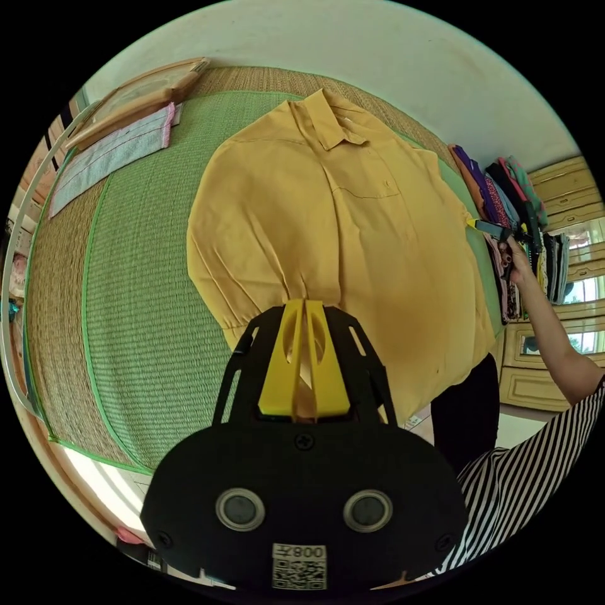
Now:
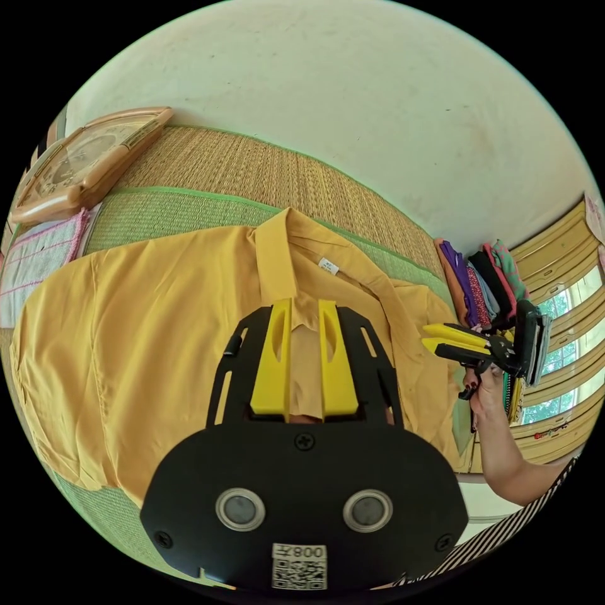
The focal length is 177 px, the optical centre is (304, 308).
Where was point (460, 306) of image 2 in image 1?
[477, 197]
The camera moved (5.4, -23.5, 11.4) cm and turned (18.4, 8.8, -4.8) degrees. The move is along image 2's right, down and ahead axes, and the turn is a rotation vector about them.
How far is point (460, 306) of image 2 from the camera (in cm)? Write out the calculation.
Same point in image 1: (477, 197)
Lens distortion: too large to triangulate
Depth by eye ≈ 57.4 cm
